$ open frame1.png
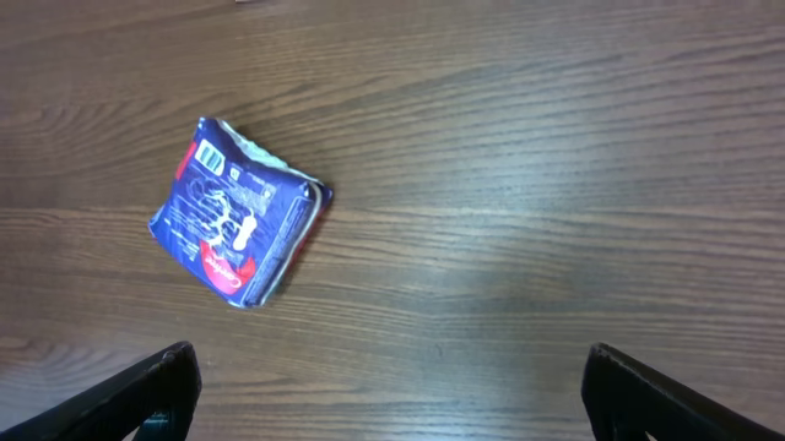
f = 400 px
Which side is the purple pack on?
Left.
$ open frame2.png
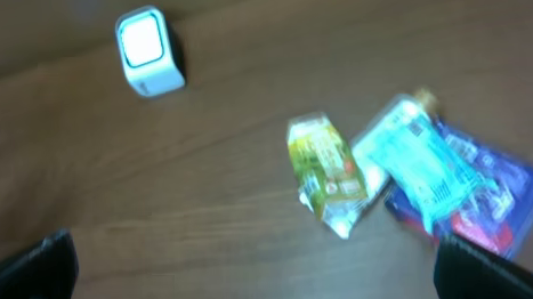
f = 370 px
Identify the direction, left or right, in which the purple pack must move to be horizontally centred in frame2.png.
Left.
